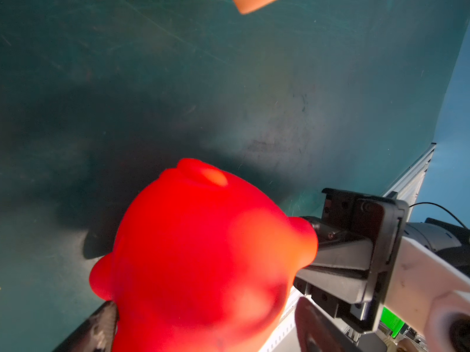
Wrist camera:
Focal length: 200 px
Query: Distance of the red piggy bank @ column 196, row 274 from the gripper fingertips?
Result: 17 millimeters
